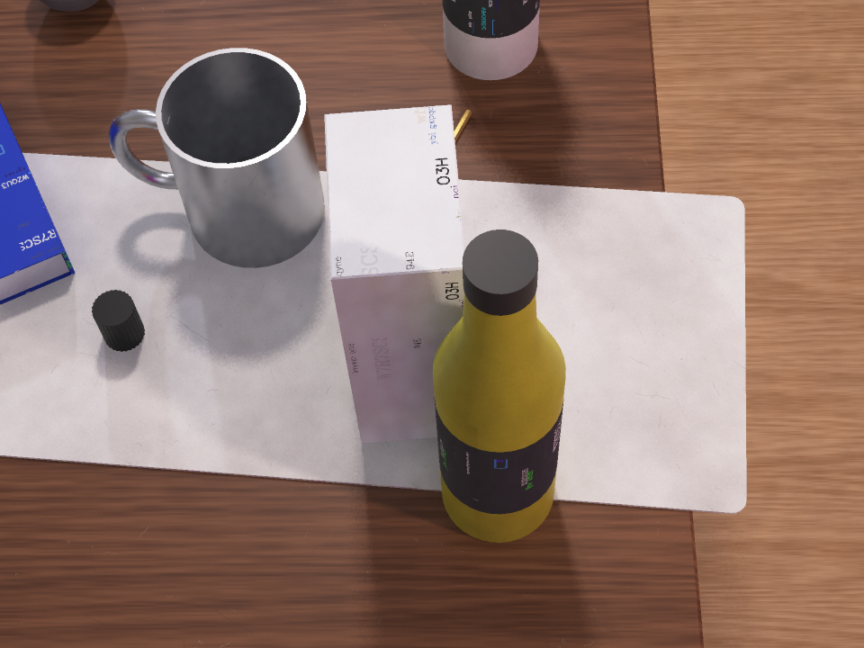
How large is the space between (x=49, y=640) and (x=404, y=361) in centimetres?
23.5

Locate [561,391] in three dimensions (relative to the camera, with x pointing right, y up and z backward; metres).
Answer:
(0.057, -0.030, -0.641)

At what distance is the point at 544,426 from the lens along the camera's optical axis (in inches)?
25.45

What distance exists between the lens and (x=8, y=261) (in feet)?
2.694

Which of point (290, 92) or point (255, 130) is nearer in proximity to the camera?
point (290, 92)

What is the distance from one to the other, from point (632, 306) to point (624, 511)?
0.409 feet

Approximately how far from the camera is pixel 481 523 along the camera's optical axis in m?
0.733

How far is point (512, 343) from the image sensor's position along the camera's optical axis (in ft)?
1.954

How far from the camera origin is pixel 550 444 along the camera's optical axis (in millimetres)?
673

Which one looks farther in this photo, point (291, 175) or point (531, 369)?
point (291, 175)

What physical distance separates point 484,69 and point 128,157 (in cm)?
22.8

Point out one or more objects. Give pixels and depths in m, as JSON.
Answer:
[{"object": "cap", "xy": [118, 320], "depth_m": 0.793}, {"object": "mug", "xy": [229, 129], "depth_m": 0.850}]

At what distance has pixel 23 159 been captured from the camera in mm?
857

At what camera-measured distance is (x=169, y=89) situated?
0.784 metres

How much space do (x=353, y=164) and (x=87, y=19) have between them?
36.1 centimetres

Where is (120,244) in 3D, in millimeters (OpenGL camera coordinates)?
(-185, 47, -853)

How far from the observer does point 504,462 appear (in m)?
0.663

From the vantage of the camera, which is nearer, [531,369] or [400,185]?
[531,369]
